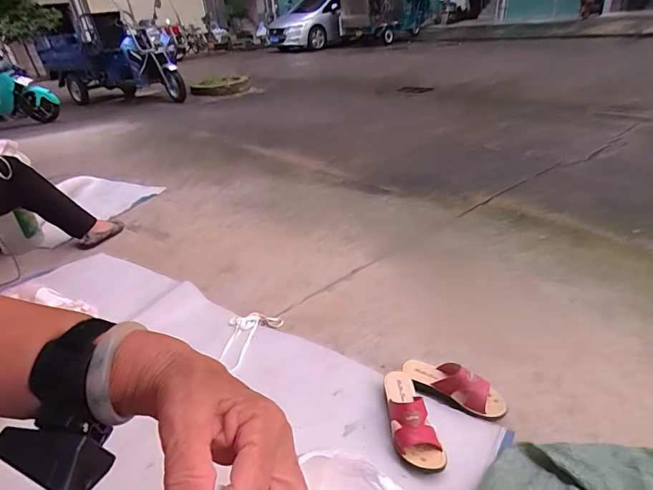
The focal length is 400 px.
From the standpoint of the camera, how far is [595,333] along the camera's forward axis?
1.08 meters

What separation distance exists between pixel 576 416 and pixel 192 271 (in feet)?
4.09

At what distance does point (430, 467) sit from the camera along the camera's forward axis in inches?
29.67

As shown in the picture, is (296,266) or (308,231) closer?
(296,266)

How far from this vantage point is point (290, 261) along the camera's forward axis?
56.53 inches

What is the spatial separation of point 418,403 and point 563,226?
111.6 cm

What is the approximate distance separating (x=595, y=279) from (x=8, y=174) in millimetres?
2026

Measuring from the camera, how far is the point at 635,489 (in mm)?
701

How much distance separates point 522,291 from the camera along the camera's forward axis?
4.321 ft

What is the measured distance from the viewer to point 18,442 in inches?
10.00

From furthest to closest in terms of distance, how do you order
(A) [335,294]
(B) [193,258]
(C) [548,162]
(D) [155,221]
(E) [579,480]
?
(C) [548,162], (D) [155,221], (B) [193,258], (A) [335,294], (E) [579,480]

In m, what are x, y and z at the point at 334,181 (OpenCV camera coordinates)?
(0.047, -0.360, 2.301)

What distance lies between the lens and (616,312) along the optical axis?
1142 mm

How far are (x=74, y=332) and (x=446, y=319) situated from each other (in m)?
1.08

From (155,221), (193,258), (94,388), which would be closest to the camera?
(94,388)

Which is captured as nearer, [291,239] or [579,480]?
[579,480]

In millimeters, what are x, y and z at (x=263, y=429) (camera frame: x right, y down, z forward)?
(-34, 98, 216)

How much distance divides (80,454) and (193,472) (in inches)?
3.82

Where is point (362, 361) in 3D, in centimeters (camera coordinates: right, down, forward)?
(9.3, 29.8, 103.7)

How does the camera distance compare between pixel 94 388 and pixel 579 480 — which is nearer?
pixel 94 388

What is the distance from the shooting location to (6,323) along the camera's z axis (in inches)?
10.48

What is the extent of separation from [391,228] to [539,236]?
0.62 metres

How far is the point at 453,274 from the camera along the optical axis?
148.2 centimetres
